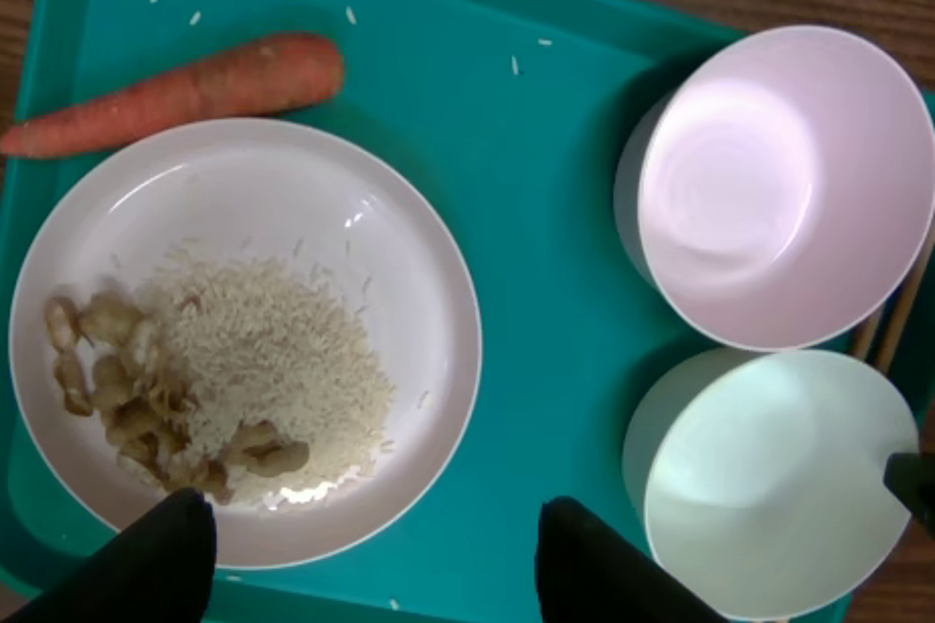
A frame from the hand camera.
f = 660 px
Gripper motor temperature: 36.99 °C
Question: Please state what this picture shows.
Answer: The picture shows a plate of white grains and brown pieces on a teal tray, together with a carrot and two empty bowls, viewed from above.

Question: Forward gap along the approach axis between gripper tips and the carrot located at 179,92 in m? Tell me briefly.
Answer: 0.170 meters or so.

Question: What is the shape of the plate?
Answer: The plate is round.

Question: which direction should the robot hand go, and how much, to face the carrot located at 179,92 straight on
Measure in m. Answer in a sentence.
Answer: Slide 0.071 meters left and 0.033 meters up.

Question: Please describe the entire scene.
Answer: A teal tray rests on a brown wooden surface and holds a pale plate with a pile of rice-like grains and some brown, peanut-like pieces. An orange carrot lies beside the plate, and two empty bowls, one pinkish and one pale green, stand on the other side of the tray. Dark gripper fingers are visible at the bottom edge, and a few stray grains are scattered on the tray.

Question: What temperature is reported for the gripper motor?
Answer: 36.99 °C

